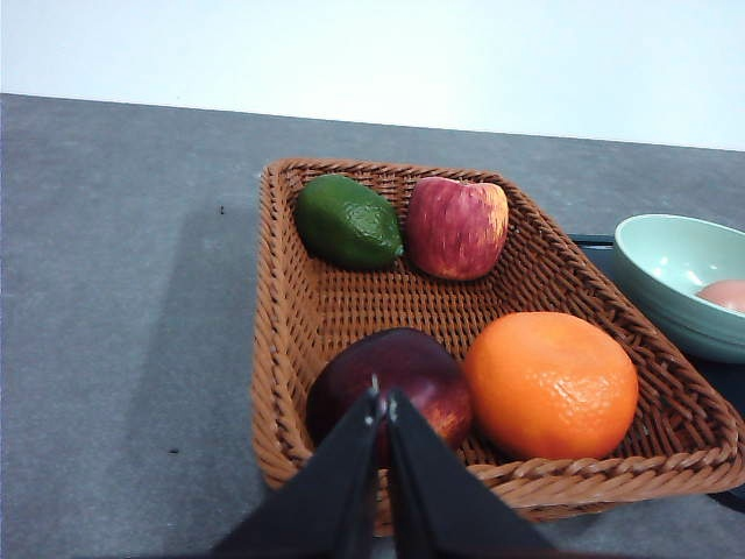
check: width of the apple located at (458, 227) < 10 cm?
yes
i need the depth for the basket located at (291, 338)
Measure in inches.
About 9.3 in.
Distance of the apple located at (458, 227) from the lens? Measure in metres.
Somewhere near 0.339 m.
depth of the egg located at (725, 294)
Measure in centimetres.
About 36.5 cm.
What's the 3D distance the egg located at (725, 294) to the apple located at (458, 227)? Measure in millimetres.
I get 193 mm.
